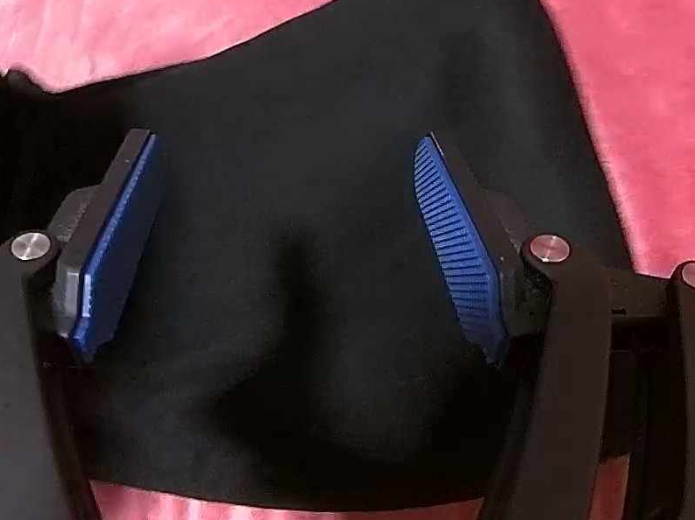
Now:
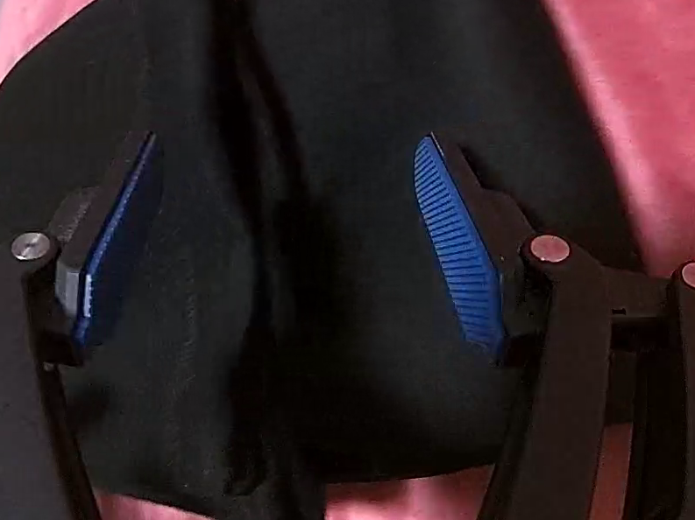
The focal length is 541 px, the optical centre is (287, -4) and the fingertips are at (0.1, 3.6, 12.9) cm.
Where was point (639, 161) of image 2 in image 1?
[637, 236]
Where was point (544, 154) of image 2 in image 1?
[557, 208]
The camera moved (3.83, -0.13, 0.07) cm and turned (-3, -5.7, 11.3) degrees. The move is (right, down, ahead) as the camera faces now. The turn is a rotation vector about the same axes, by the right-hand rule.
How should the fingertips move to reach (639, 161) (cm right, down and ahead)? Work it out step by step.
Same point in image 1: (637, 236)
Lens distortion: too large to triangulate
Depth by eye ≈ 12.6 cm
Right of the camera ≈ 10.1 cm
Down from the camera ≈ 4.7 cm
From the fingertips = (right, down, depth) - fingertips = (10.1, 4.7, 12.6) - (0.1, 3.6, 12.9) = (10.0, 1.1, -0.3) cm
If I closed now, would that point be between the fingertips? no
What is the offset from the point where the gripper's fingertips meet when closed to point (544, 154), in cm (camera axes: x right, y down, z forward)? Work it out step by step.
Same point in image 1: (557, 208)
Lens distortion: too large to triangulate
Depth by eye ≈ 11.2 cm
Right of the camera ≈ 6.0 cm
Down from the camera ≈ 3.7 cm
From the fingertips = (right, down, depth) - fingertips = (6.0, 3.7, 11.2) - (0.1, 3.6, 12.9) = (5.9, 0.1, -1.7) cm
If I closed now, would that point be between the fingertips? no
